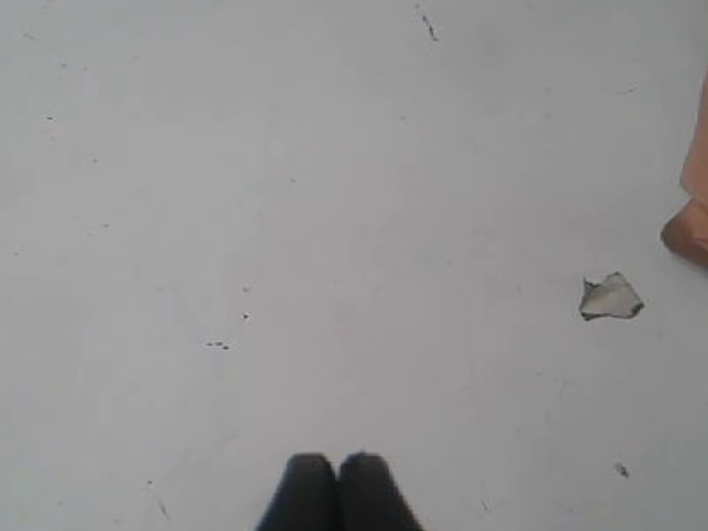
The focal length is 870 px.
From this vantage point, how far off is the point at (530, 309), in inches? Roughly 12.5 in from the viewpoint.
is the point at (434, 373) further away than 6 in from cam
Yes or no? yes
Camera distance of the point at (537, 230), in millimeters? Its depth is about 349 mm.
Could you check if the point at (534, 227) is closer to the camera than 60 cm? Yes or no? yes
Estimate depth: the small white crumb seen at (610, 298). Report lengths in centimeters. Roughly 31.7 cm from the viewpoint.
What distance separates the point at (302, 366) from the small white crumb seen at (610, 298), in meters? About 0.113 m, straight-line.
